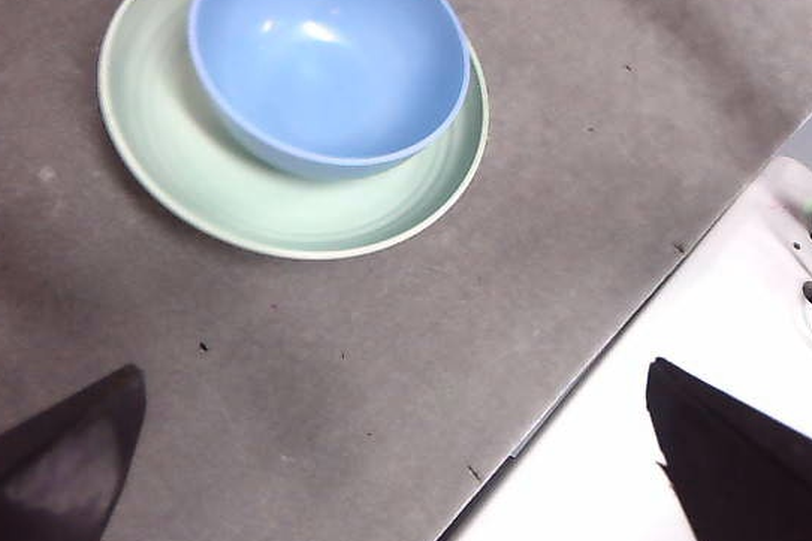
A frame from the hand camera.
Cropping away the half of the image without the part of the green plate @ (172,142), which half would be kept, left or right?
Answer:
left
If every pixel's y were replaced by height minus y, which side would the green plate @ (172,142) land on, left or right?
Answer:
left
